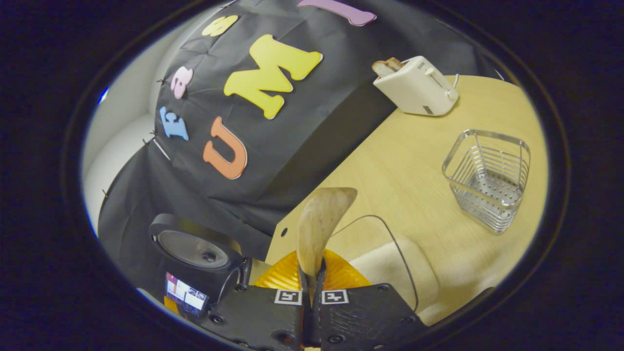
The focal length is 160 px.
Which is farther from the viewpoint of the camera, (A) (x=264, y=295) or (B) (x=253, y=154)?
(B) (x=253, y=154)

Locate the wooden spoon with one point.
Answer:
(319, 226)

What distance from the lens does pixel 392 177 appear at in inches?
13.71

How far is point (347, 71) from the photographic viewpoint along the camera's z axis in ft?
1.282

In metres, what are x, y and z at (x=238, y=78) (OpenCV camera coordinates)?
(-0.294, -0.521, 0.452)

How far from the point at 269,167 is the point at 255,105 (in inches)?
13.44

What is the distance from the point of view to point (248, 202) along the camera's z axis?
3.149 ft

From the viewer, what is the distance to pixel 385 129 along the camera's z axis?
1.618 ft

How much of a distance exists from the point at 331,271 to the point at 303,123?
0.595 metres

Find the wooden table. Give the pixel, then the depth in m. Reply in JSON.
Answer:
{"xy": [414, 180], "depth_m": 0.281}

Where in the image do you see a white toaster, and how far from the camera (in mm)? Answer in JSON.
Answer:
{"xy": [417, 90], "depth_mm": 239}

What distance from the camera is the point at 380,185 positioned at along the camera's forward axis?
1.206 ft

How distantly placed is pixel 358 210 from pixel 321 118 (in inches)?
15.87

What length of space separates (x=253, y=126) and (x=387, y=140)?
53.6 centimetres

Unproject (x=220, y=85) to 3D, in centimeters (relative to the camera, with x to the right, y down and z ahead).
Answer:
(-40.4, -53.3, 47.8)

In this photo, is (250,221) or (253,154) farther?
(250,221)

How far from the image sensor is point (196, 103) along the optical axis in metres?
0.552

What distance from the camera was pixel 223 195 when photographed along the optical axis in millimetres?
961

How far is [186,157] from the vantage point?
81.7cm

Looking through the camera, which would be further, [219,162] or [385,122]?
[219,162]
